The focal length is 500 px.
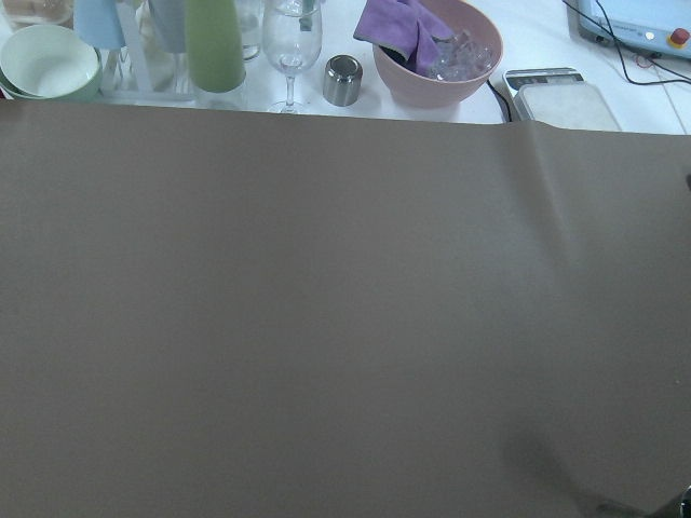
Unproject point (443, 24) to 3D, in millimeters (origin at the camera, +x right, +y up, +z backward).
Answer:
(149, 366, -773)

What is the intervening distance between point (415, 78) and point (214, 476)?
0.540 meters

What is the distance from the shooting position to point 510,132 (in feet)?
2.124

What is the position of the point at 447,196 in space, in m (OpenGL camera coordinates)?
(0.119, 0.076, -0.589)

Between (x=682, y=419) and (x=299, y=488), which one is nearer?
(x=299, y=488)

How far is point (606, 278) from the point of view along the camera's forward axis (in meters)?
0.564

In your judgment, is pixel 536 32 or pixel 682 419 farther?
pixel 536 32

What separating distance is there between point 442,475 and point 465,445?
1.41 inches

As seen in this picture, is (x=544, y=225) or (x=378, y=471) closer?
(x=378, y=471)

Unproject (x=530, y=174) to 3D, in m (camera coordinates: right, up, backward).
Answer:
(0.228, 0.108, -0.621)

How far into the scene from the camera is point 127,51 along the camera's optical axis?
66.1cm

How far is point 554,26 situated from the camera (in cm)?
94.0

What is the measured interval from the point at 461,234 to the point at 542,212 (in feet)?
0.364

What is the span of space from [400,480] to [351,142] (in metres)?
0.379

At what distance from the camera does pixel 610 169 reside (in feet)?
2.105

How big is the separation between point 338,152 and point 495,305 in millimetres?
252

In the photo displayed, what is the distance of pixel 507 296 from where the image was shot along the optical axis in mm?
538

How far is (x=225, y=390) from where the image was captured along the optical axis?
45.4cm

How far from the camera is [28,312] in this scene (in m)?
0.463

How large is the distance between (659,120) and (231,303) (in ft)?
2.587

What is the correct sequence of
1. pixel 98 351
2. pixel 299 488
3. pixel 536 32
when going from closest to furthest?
pixel 299 488 → pixel 98 351 → pixel 536 32

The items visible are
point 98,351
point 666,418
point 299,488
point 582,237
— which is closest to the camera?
point 299,488

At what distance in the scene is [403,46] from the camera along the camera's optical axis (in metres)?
0.689
